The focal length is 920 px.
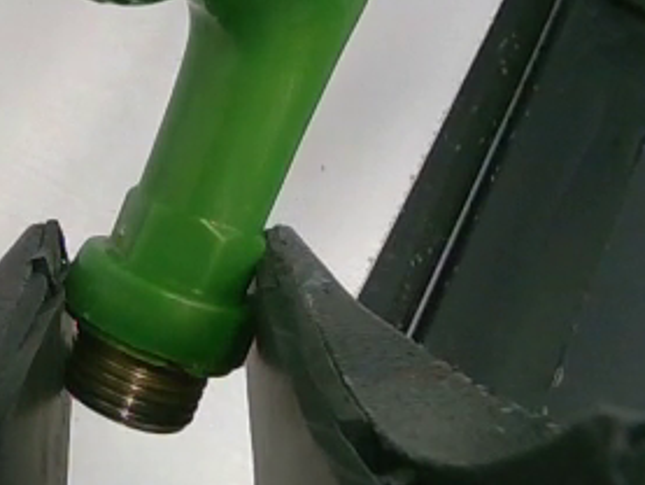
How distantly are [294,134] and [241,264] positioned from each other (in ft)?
0.06

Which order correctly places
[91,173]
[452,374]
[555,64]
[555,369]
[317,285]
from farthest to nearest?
[555,64], [555,369], [91,173], [317,285], [452,374]

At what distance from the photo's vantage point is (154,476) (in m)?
0.38

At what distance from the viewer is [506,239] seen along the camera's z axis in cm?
44.4

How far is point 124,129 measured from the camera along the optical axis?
40.2 centimetres

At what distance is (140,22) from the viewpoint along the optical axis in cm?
41.2

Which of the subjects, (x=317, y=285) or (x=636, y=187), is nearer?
(x=317, y=285)

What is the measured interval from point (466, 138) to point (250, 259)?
343 millimetres

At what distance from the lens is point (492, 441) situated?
0.229ft

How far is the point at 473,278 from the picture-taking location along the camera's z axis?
1.432 ft

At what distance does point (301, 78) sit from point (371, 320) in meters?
0.04

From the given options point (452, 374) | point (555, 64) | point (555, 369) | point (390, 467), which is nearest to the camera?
point (390, 467)

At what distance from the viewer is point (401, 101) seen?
44.5 centimetres

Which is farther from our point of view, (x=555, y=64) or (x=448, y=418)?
(x=555, y=64)

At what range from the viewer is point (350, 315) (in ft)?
0.34

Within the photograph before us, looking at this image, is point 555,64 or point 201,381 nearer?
point 201,381

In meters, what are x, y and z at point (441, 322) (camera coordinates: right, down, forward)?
(0.051, 0.035, 0.428)

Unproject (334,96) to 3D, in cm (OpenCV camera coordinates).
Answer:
(0.5, -6.9, 43.5)

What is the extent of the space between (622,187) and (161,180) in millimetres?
384

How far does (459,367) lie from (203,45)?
1.072 feet

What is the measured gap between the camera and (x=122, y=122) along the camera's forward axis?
0.40 meters

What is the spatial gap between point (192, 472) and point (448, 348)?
0.412 feet

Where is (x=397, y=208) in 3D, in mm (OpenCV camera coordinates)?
(33, -16, 435)
